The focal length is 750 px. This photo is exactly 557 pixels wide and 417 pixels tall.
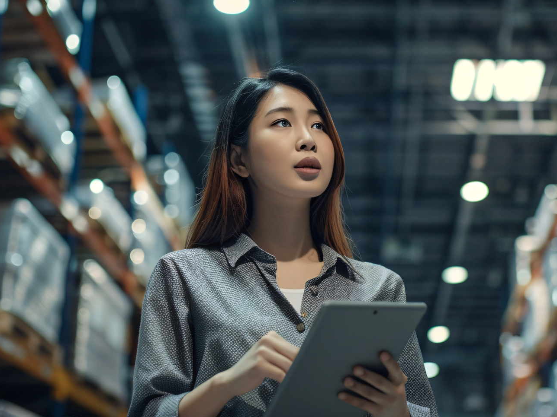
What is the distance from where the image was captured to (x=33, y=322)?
5.85 meters

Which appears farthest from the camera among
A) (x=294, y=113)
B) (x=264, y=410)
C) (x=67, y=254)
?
(x=67, y=254)

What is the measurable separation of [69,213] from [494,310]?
649 inches

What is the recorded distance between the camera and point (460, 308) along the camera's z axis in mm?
20827

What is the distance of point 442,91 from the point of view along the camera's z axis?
1207 cm

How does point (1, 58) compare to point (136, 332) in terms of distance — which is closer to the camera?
point (1, 58)

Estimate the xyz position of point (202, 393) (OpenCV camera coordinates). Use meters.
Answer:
(-0.15, 0.37, 1.50)

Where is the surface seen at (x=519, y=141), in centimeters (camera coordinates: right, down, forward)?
(435, -122, 1346)

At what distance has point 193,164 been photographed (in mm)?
14002

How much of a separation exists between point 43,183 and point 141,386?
511 cm

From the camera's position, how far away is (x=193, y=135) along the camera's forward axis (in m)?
13.0

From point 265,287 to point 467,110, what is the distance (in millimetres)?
11538

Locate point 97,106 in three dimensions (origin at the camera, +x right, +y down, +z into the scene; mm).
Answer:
(-1884, -1070, 7871)

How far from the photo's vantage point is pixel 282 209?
1.92m

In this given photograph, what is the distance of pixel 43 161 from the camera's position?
6511 mm

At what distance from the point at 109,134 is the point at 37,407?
117 inches

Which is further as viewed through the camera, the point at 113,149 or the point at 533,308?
the point at 533,308

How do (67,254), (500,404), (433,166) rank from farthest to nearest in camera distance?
(500,404)
(433,166)
(67,254)

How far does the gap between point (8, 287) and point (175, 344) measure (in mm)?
4153

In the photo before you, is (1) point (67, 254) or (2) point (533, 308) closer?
(1) point (67, 254)

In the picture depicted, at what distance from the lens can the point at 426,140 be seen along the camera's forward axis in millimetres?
13441

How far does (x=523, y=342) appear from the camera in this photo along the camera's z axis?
40.7ft

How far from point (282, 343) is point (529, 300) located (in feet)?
35.9
